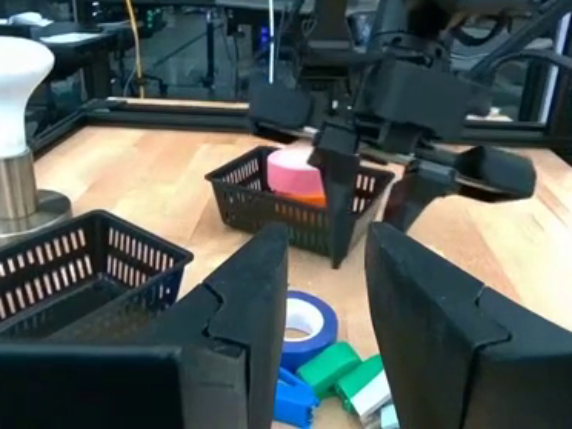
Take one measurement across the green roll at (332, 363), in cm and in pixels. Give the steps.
True size ≈ 3.6 cm
Opposite edges: (309, 385), (351, 346)
Size in the image = √((351 - 309)² + (385 - 346)²) = 57 px
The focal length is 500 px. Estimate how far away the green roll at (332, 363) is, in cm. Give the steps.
Distance from the camera = focal length · true size / size in the image = 500 · 3.6 / 57 = 31.6 cm
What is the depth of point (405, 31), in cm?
31.7
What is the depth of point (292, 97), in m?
0.32
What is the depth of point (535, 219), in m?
0.53
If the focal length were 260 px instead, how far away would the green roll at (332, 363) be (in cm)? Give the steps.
Distance from the camera = focal length · true size / size in the image = 260 · 3.6 / 57 = 16.4 cm
